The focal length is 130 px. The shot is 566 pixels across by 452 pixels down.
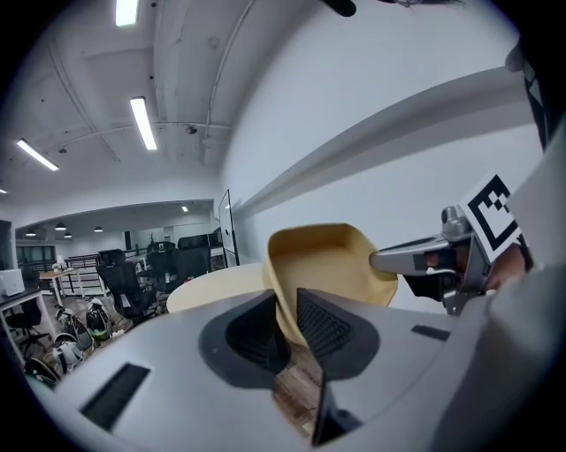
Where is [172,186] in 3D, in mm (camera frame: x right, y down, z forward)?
(-2834, -1020, 2786)

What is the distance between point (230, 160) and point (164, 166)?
7.167ft

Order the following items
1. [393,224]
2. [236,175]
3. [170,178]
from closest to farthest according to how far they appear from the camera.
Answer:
[393,224] < [236,175] < [170,178]

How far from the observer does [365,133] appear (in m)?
0.53

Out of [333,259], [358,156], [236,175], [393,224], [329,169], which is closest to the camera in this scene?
[333,259]

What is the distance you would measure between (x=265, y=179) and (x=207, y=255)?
1347 mm

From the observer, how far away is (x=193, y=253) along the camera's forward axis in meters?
1.61

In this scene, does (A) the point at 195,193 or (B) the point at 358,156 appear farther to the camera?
(A) the point at 195,193

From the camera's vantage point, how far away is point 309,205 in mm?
993

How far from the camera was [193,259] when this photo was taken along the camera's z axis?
5.211ft

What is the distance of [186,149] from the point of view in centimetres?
258.7

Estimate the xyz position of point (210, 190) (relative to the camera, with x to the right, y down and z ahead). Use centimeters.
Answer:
(-197.8, -100.3, 338.8)

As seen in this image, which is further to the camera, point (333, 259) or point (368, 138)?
point (368, 138)

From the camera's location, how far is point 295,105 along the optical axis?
747 mm

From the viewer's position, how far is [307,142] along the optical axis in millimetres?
707

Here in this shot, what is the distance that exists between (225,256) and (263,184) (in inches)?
84.14

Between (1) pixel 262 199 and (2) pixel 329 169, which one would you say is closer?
(2) pixel 329 169

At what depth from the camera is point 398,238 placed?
51.8 cm

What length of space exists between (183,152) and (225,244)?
264.9 centimetres

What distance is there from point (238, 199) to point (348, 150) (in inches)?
64.75

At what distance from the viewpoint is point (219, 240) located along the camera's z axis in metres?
4.75

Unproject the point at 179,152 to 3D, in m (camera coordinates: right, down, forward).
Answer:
(-2.543, -1.850, 2.586)

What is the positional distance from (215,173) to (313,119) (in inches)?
143.99
